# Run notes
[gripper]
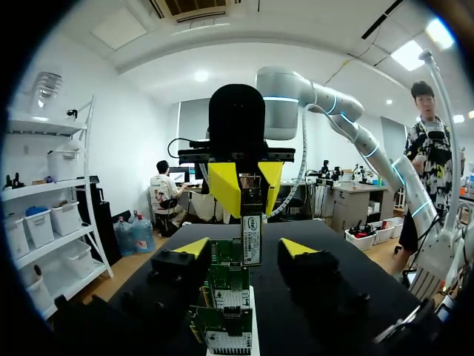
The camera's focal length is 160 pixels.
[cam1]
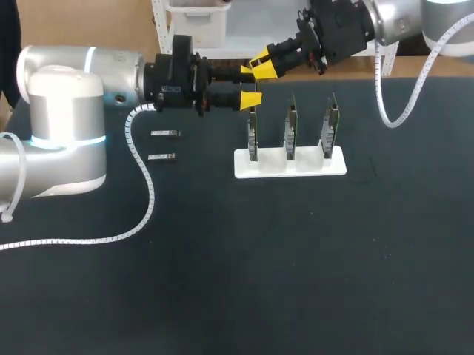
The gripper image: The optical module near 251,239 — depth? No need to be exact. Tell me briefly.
The distance from the camera to the optical module near 251,239 is 0.10 m.
